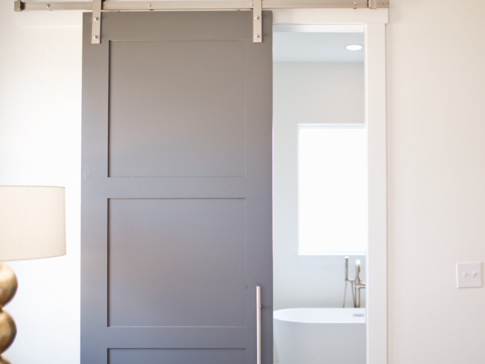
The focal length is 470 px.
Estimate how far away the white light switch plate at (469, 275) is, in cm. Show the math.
Edges: (456, 275), (482, 275)
Real size ~ 11.5 cm
Apparent size = 482 - 456 = 26 px
Depth = focal length * real size / apparent size = 470 * 11.5 / 26 = 207.9 cm
